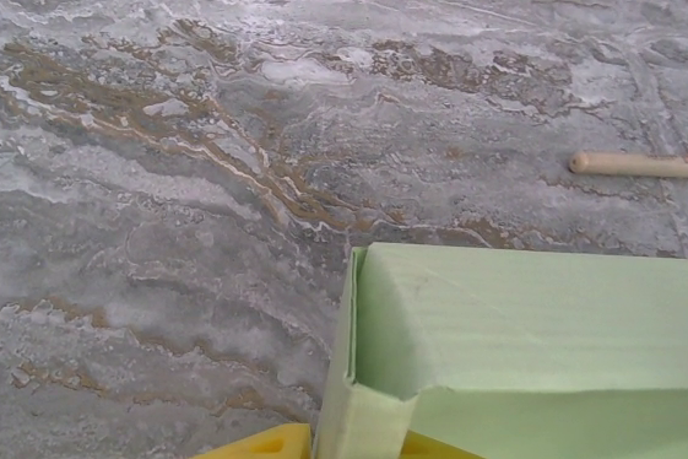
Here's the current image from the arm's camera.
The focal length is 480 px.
In this photo, the way the pale light-green thin-card paper box at (519, 329) must go, left or right, to reach the thin tan wooden stick at (640, 162) is right.
toward the thin tan wooden stick at (640, 162), the camera-relative depth direction for the pale light-green thin-card paper box at (519, 329): farther
In image terms, the vertical direction the pale light-green thin-card paper box at (519, 329) must move to reach the thin tan wooden stick at (640, 162) is up.
